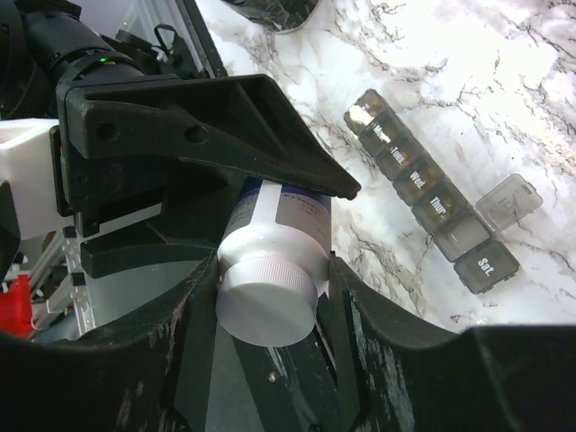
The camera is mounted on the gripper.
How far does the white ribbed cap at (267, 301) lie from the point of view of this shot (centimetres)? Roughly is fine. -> About 13 centimetres from the camera.
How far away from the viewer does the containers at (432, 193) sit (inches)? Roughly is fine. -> The camera is 11 inches from the containers at (432, 193).
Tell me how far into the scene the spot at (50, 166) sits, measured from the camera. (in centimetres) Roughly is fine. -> That's 15 centimetres.
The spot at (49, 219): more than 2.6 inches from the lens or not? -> Yes
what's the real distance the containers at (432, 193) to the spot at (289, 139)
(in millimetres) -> Around 163 millimetres, point to point.
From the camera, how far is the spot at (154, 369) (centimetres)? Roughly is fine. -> Looks like 7 centimetres.
